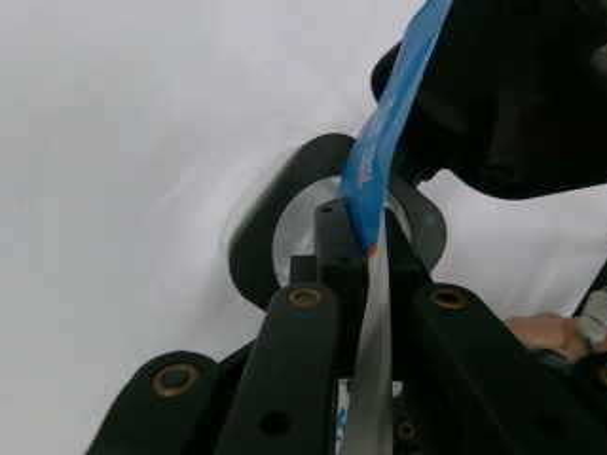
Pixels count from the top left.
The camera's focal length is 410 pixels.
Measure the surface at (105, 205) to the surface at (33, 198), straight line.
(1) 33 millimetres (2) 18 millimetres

(1)

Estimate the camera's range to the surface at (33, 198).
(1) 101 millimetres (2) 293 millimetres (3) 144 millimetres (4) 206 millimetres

(4)

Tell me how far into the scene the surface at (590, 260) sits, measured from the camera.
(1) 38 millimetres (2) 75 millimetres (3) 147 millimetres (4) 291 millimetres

(4)

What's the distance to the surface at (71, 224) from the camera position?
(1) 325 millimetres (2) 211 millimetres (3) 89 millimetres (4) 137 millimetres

(2)

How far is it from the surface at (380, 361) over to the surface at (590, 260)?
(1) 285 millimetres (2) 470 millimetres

(1)

